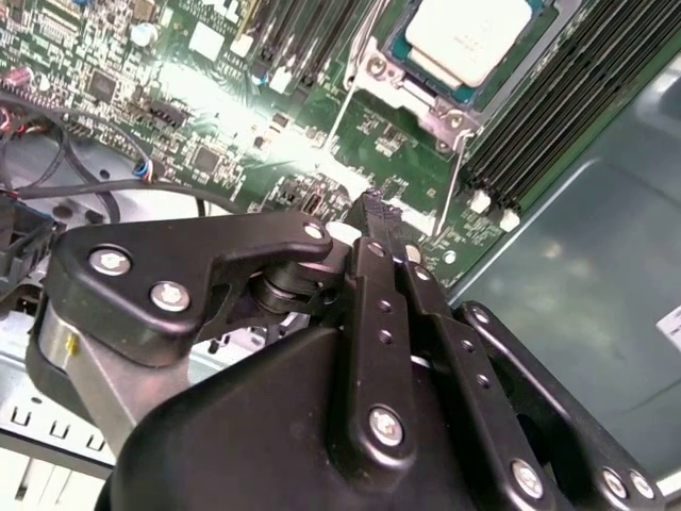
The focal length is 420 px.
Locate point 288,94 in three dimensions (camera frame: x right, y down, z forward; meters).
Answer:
(-0.022, -0.071, 0.187)

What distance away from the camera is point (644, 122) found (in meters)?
0.19

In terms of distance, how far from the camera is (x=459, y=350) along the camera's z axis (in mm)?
91

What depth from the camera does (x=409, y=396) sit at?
0.232 ft

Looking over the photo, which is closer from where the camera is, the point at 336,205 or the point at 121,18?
the point at 121,18

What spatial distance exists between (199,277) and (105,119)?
0.18 metres

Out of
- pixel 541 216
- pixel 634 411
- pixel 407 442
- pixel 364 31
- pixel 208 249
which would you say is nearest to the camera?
pixel 407 442

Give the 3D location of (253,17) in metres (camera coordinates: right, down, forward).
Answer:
(-0.036, -0.100, 0.178)

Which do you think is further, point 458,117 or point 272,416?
point 458,117

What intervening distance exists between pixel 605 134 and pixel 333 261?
0.576 ft

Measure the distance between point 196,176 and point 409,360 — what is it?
18.4 cm

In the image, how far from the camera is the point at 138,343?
0.07m

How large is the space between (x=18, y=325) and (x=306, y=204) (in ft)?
0.49

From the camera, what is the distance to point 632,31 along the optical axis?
0.610ft

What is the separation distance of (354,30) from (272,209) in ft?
0.33

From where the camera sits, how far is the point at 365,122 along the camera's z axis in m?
0.21

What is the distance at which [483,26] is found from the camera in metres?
0.18

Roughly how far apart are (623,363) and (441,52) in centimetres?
14.5

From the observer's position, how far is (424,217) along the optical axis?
0.24 meters

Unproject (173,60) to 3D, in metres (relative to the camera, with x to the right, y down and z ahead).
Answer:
(-0.077, -0.091, 0.197)

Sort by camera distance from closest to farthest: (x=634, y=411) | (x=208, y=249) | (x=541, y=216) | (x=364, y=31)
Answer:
(x=208, y=249) → (x=634, y=411) → (x=364, y=31) → (x=541, y=216)

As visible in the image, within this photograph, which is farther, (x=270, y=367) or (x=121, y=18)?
(x=121, y=18)

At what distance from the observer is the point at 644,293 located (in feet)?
0.51
